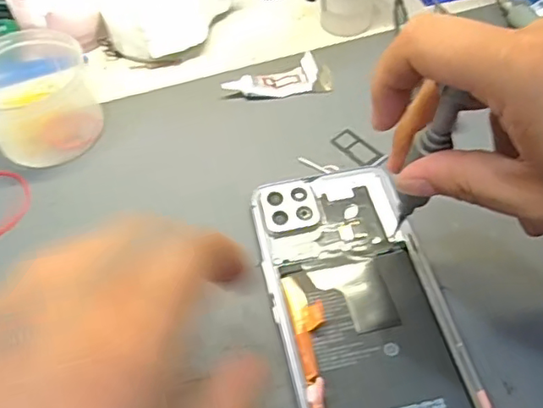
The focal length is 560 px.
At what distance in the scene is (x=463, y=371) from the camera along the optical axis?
237 millimetres

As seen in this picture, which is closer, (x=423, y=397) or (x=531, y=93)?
(x=531, y=93)

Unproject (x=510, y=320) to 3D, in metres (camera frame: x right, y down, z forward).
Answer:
(0.108, 0.053, 0.259)

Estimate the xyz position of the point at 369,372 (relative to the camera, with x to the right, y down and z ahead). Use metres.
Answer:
(0.041, 0.070, 0.237)

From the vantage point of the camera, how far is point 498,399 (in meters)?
0.236

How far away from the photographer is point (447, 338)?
0.246 meters

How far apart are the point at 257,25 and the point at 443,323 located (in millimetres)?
245

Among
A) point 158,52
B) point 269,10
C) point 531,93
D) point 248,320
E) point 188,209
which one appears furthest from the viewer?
point 269,10

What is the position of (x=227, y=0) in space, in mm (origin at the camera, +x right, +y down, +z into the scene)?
(-32, -146, 402)

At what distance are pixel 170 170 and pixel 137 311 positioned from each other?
0.191m

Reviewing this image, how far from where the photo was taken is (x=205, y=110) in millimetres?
340

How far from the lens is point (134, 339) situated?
0.127 meters

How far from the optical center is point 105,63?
37.5cm

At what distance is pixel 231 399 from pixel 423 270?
132mm

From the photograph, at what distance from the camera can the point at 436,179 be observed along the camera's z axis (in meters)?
0.207

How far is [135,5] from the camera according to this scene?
14.57 inches

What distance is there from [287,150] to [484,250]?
0.116m

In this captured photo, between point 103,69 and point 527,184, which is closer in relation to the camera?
point 527,184

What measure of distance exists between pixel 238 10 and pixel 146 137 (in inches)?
5.30

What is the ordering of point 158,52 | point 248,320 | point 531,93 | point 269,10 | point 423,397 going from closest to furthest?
point 531,93, point 423,397, point 248,320, point 158,52, point 269,10

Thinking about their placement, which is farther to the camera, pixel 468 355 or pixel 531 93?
pixel 468 355

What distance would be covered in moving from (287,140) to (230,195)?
0.165 ft

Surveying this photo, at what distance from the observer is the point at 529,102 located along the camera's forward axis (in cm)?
16.2
